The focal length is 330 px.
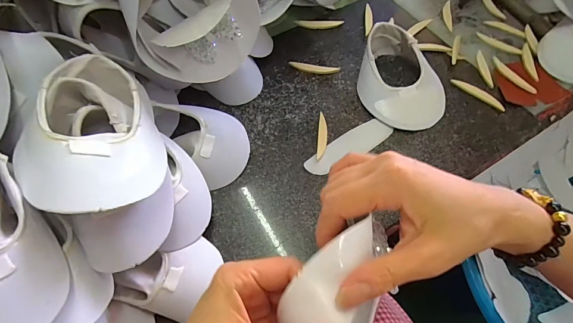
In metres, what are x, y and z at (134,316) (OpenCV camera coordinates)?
(-0.143, 0.145, 0.313)

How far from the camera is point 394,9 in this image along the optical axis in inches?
21.75

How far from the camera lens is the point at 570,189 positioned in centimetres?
68.6

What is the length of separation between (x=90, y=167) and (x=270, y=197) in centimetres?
19.8

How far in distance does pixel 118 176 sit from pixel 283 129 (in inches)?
9.22

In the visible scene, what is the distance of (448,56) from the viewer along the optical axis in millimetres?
493

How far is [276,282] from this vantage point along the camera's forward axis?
207 millimetres

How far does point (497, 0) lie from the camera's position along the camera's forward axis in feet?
1.851

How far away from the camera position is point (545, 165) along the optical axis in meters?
0.671

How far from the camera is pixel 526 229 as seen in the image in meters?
0.203

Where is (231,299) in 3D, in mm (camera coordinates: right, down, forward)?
(-33, 82, 199)

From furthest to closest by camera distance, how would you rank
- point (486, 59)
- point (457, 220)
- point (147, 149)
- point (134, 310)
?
point (486, 59), point (134, 310), point (147, 149), point (457, 220)

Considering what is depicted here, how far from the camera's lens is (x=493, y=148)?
1.372ft

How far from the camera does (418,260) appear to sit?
187 mm

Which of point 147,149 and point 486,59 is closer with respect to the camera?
point 147,149

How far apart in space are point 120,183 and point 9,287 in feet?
0.289

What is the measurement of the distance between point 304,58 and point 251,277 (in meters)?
0.377

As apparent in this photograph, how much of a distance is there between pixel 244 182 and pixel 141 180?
6.21 inches

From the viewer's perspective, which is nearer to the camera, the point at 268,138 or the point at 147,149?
the point at 147,149

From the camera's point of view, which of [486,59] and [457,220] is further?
[486,59]

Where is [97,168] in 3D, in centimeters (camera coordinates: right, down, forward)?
(-13.8, 0.5, 24.3)

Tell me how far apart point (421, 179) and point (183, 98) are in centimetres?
35.8

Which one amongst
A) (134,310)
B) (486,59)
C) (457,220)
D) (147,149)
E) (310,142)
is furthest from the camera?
(486,59)
